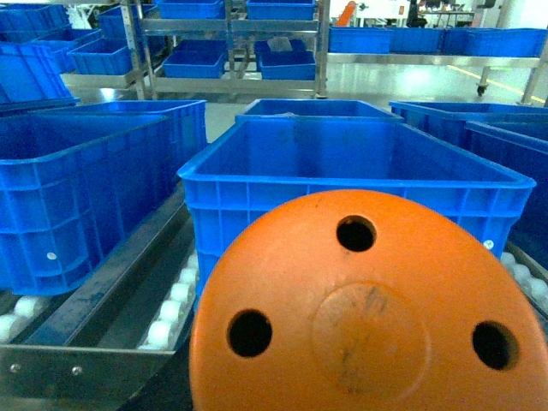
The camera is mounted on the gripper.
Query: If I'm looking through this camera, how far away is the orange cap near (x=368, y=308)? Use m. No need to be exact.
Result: 0.07 m.
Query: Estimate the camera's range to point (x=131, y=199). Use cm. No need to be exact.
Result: 55 cm.
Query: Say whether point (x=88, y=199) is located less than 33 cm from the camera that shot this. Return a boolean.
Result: False
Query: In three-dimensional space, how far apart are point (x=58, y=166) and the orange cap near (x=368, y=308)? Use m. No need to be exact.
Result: 0.40 m.
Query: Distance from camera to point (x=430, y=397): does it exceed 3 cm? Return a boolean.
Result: True
